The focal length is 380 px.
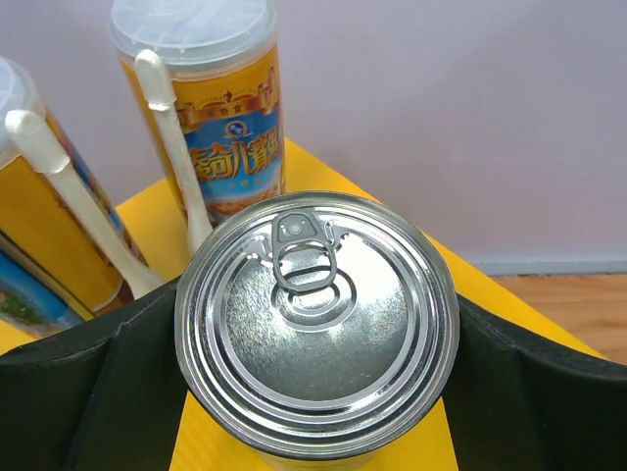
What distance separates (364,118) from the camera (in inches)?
16.48

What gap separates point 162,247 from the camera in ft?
0.824

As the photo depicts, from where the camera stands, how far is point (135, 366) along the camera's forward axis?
0.091 metres

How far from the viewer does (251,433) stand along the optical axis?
0.091 metres

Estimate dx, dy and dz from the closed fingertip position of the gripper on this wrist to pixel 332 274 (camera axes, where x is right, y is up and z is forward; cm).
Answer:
(0.5, 0.8, -3.8)

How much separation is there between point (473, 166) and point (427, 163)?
0.061 metres

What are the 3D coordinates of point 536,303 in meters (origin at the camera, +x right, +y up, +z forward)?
(0.359, -0.107, 0.629)

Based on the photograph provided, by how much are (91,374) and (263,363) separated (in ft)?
0.131

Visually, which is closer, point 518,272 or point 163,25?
point 163,25

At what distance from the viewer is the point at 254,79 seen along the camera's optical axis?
0.153 m

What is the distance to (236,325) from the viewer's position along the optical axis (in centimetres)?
10.7

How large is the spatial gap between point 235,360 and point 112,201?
48.5 centimetres

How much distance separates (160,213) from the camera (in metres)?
0.268

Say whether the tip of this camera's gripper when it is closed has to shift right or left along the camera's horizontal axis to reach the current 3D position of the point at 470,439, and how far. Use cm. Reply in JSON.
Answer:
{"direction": "right", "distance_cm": 4.2}

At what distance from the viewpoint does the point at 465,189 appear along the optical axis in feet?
1.711

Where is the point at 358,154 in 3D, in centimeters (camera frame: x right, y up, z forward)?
(4.6, 10.2, 46.1)

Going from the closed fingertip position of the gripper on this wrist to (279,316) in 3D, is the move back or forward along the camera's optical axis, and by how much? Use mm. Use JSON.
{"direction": "back", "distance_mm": 41}

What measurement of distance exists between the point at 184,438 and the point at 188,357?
0.116 m

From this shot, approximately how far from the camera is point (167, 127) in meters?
0.151

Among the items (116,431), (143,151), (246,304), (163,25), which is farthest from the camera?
(143,151)

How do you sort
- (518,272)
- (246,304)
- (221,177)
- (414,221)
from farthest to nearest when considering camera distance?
(518,272), (414,221), (221,177), (246,304)

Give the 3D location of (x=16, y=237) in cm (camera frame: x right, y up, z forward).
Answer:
(-10.2, 0.0, 12.7)

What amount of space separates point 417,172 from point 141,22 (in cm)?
39.9

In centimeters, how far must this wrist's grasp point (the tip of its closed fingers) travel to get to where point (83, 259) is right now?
9.6

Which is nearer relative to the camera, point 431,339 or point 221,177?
point 431,339

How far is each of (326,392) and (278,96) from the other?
0.444 feet

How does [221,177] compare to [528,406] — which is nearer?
[528,406]
